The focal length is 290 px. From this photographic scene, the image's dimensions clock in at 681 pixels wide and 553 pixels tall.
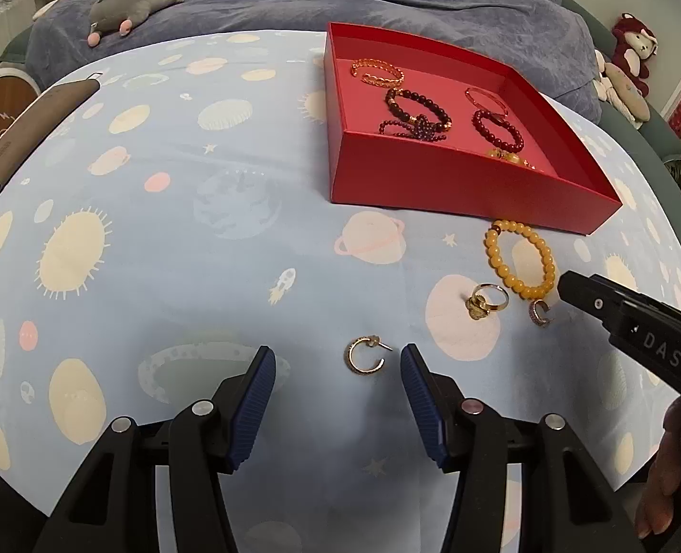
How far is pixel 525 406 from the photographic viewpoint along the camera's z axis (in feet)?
0.41

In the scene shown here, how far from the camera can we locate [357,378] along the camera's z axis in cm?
12.4

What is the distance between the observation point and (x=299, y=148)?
0.18 m

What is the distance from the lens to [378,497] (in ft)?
0.33

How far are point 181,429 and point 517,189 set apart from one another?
19.8 cm

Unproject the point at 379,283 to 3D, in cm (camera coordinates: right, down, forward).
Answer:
(1.9, 0.4, 14.6)

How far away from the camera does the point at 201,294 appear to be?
13.3 centimetres

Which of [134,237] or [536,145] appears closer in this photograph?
[134,237]

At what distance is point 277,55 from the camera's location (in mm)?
265

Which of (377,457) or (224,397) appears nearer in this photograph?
(224,397)

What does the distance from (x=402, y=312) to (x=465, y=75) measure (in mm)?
329

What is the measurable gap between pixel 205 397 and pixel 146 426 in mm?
44

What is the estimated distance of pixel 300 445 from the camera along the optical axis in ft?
0.35

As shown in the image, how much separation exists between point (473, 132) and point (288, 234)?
0.668ft

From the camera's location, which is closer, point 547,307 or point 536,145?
point 547,307

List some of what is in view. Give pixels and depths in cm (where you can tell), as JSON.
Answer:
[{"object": "gold hoop earring", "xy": [365, 354]}, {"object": "small curved earring", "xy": [541, 312], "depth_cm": 15.3}, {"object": "gold ring", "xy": [486, 300]}]

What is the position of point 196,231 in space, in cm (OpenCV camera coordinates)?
(-7.9, -2.5, 14.7)

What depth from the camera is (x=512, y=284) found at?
15.5 centimetres
